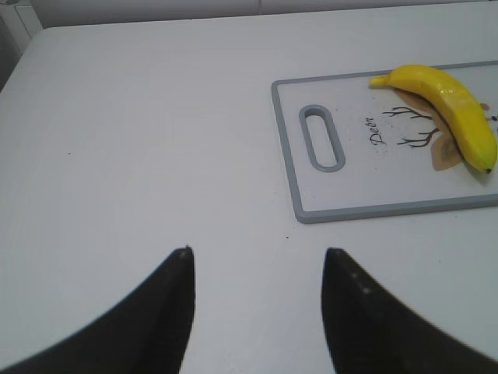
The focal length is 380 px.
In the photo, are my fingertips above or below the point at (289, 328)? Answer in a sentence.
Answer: In the photo, the fingertips are above the point at (289, 328).
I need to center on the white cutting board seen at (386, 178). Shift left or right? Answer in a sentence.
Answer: To reach the white cutting board seen at (386, 178), the hand has to go right.
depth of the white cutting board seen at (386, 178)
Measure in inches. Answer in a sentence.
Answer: As far as I can tell, the white cutting board seen at (386, 178) is 16.4 in from the camera.
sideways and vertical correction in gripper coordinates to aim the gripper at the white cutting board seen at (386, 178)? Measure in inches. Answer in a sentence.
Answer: To center the white cutting board seen at (386, 178) on the tool axis, the gripper moves 5.6 in to the right and 3.0 in down.
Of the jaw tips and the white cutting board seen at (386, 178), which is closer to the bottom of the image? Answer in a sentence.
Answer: The jaw tips are nearer the bottom of the image than the white cutting board seen at (386, 178).
